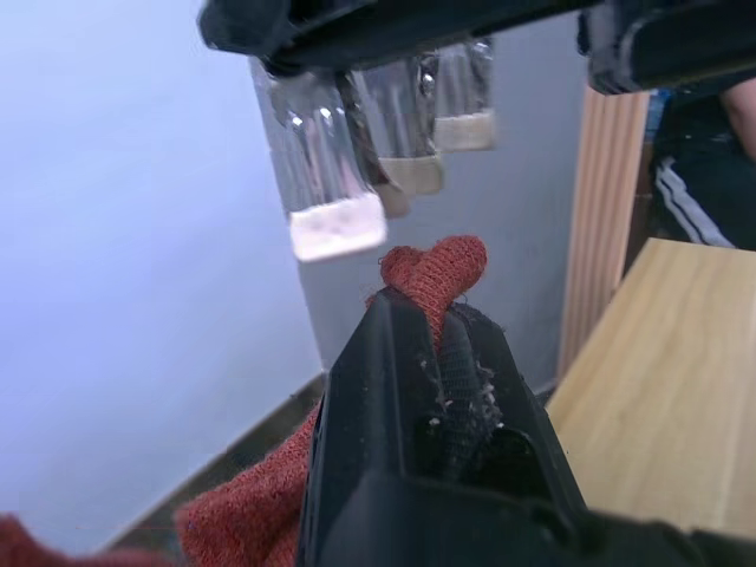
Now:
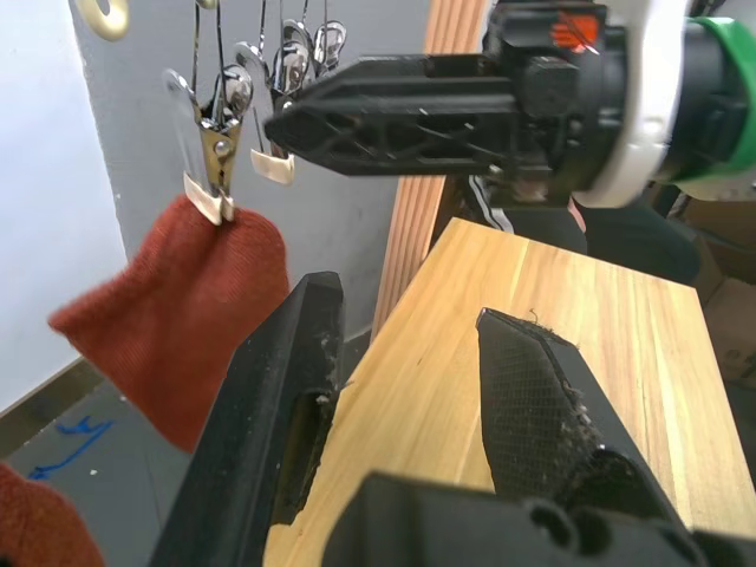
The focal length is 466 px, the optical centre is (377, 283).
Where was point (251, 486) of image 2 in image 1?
on the gripper
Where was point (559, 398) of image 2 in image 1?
on the gripper
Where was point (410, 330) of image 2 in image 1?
[606, 375]
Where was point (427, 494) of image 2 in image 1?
on the gripper
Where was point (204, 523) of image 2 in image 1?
on the gripper
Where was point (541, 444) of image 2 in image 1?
on the gripper
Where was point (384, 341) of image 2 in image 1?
[572, 390]
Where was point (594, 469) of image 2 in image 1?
on the gripper
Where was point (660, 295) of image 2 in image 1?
out of view
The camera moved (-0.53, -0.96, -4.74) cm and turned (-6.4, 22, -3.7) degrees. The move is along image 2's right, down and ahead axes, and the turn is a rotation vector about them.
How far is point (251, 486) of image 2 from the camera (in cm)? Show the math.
In image 1: it moves with the camera, so can't triangulate
Estimated depth ≈ 5.2 cm
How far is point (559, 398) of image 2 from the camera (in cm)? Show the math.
In image 1: it moves with the camera, so can't triangulate
Estimated depth ≈ 6.9 cm
